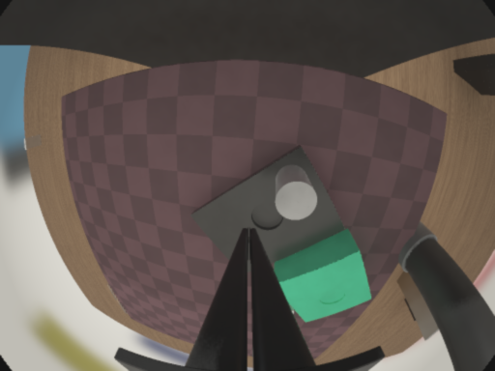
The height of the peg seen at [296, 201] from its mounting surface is 5.9 cm.
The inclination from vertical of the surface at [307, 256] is 0 deg.
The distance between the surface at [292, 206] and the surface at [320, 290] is 16.0 cm.
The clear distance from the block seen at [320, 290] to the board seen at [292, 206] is 0.6 cm.
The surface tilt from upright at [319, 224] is 90 deg.
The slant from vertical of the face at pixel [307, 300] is 90 deg.
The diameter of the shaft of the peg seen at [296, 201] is 3.8 cm.
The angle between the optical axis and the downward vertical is 22 deg.
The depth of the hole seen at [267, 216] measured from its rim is 0.7 cm.
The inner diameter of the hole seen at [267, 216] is 4.2 cm.
